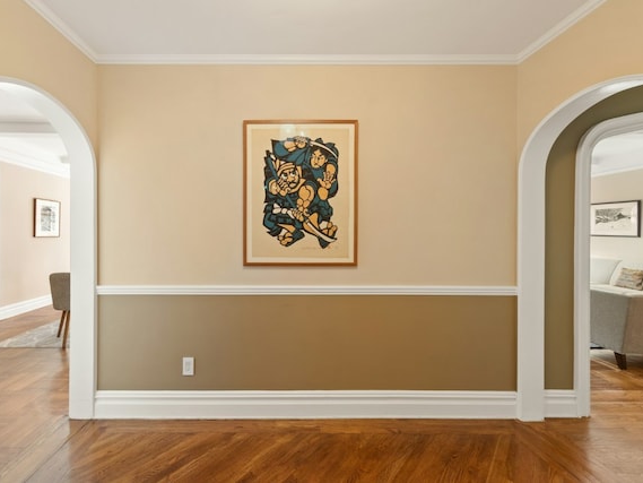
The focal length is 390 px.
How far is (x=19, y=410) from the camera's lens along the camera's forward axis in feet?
9.63

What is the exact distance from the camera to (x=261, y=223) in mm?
2824

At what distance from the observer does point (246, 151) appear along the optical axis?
2.81m

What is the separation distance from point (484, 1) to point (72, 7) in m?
2.29

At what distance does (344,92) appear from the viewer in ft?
9.20

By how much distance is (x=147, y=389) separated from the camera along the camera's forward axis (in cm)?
282

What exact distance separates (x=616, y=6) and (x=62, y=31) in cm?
315

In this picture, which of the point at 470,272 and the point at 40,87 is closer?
the point at 40,87

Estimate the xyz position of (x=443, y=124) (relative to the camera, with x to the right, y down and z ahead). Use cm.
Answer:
(87, -83, 281)

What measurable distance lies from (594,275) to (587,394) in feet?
14.2

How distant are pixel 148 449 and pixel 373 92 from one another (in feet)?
9.12

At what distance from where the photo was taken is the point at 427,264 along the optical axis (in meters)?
2.84

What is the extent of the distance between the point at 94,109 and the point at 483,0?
2.58 meters

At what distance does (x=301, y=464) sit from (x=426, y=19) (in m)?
2.72

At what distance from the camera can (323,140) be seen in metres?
2.80

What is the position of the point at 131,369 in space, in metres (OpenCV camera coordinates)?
(-1.36, 0.91, 2.83)

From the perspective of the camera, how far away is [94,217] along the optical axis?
2772 millimetres

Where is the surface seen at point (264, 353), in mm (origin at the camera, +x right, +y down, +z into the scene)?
(-407, 806, 2839)

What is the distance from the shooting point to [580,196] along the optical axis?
282 cm

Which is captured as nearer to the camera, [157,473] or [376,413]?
[157,473]

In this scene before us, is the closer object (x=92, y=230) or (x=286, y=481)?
(x=286, y=481)
